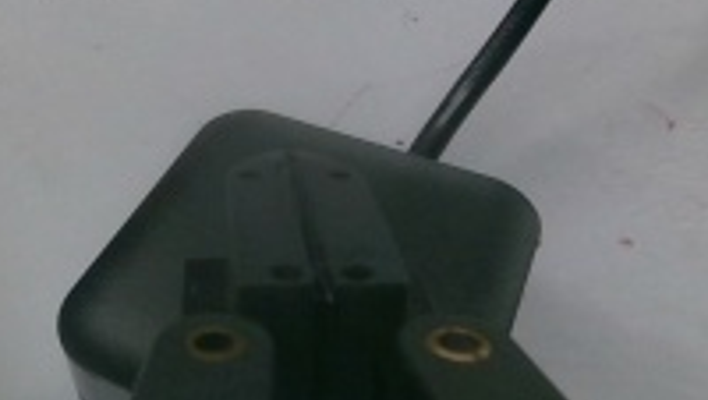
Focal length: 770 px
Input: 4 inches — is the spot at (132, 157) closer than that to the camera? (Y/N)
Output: N
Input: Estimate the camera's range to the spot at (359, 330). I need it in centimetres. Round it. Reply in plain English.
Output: The range from the camera to the spot at (359, 330) is 8 centimetres.
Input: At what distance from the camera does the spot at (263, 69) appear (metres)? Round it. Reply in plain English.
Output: The distance between the lens and the spot at (263, 69) is 0.24 metres.
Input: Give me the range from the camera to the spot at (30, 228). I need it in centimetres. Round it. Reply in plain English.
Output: The spot at (30, 228) is at a depth of 19 centimetres.
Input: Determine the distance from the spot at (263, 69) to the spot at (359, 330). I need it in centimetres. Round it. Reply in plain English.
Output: The 3D distance between the spot at (263, 69) and the spot at (359, 330) comes to 17 centimetres.
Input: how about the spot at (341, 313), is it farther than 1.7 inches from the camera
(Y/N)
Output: Y
